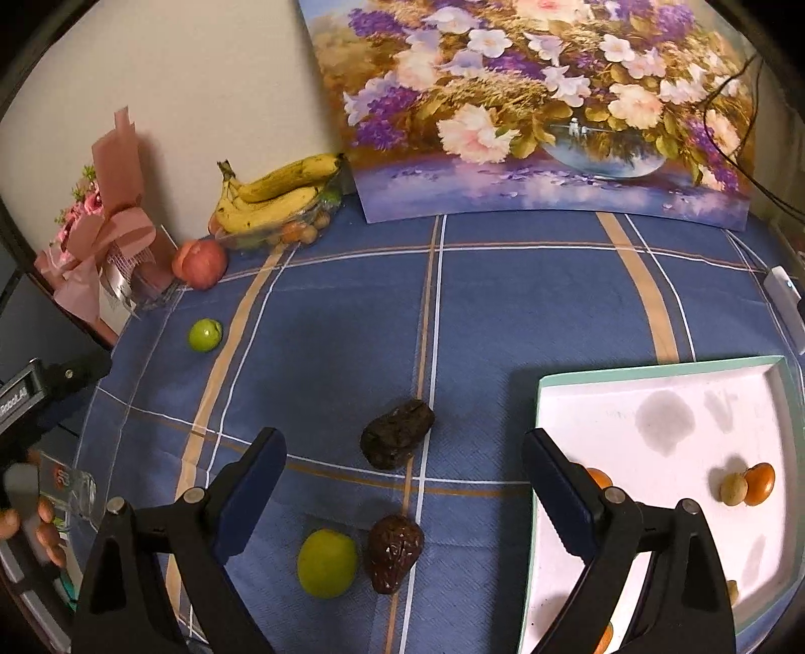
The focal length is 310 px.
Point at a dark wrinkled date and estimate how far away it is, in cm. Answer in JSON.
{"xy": [397, 440], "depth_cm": 19.0}
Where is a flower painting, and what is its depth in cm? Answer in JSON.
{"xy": [544, 101], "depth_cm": 22.0}
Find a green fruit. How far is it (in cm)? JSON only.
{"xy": [326, 562], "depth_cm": 14.9}
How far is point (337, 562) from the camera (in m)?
0.15
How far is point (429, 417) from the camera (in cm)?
20.5
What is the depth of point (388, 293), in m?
0.29
